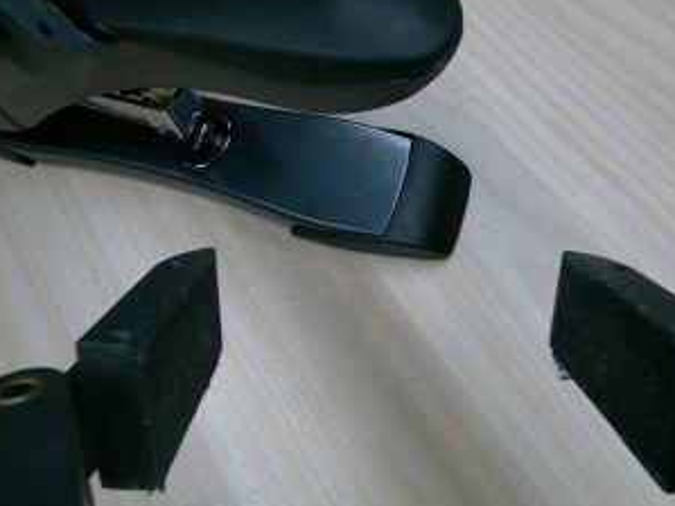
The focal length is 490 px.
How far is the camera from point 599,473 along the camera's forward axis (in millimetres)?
161

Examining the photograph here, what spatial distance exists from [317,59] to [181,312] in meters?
0.063

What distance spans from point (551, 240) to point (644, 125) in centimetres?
6.5

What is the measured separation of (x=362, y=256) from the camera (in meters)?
0.194

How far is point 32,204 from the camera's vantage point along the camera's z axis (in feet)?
0.724

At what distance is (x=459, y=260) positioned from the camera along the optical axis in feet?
0.620

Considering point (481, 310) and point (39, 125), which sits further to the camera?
point (39, 125)

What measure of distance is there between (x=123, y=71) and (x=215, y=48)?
0.035 m

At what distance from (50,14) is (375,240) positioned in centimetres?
11.7

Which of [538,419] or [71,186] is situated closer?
[538,419]

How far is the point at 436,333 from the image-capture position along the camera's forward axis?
7.14 inches

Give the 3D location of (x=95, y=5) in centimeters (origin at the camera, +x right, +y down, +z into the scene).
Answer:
(-5.9, -6.1, 12.0)

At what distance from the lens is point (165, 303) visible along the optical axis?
74 mm

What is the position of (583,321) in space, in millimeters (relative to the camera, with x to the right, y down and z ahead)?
(45, 13, 90)

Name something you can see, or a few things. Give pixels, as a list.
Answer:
- stapler (240, 105)

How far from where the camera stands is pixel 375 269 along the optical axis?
19.2cm

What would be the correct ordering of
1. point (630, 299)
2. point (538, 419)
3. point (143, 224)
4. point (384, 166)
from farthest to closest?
point (143, 224)
point (384, 166)
point (538, 419)
point (630, 299)

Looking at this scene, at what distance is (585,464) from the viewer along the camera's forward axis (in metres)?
0.162
